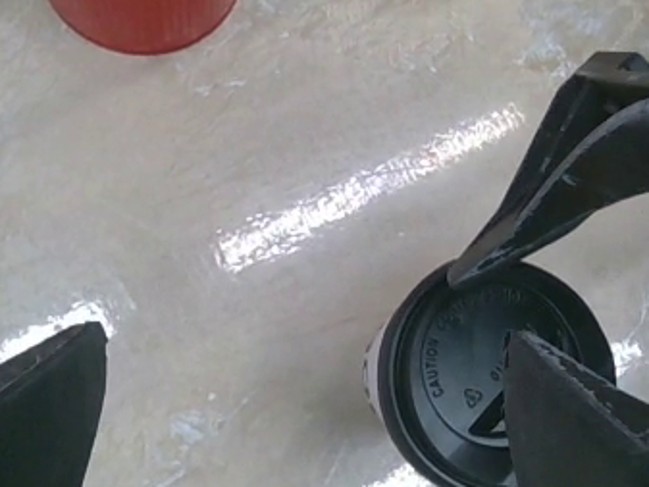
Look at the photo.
Is the separation between the point at (64, 457) and the camera under 0.06 m?
1) Yes
2) No
-> 2)
Is the separation between the point at (270, 374) and the camera under 0.2 m?
1) No
2) Yes
-> 1)
Is the separation between the point at (149, 318) and the camera under 0.25 m?
1) Yes
2) No
-> 2)
Is the separation between the point at (60, 289) and the camera under 0.56 m?
1) No
2) Yes
-> 2)
Is the separation between the point at (609, 405) and the camera under 0.2 m?
1) No
2) Yes
-> 2)
